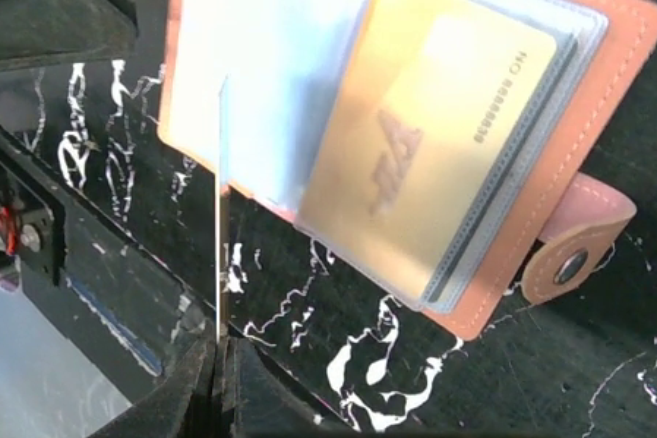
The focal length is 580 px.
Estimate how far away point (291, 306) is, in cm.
24.7
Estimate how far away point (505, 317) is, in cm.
18.1
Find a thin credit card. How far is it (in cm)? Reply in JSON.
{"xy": [445, 72], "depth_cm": 15.8}
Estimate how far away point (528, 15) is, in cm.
14.0
